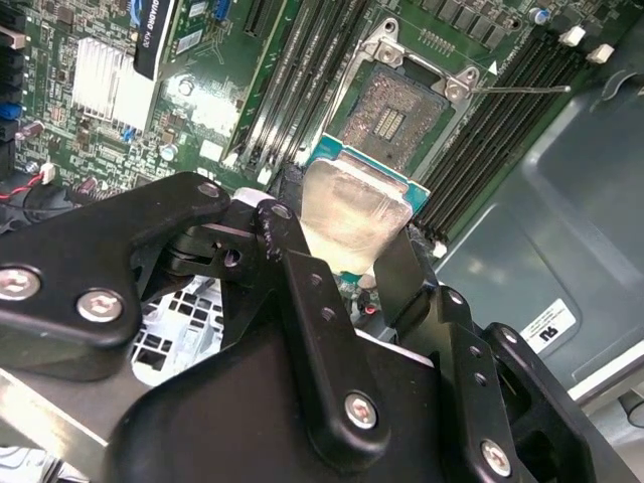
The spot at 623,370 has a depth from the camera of 0.154 m.
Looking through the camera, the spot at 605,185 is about 0.200 m away.
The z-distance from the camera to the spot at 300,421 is 0.063 m.
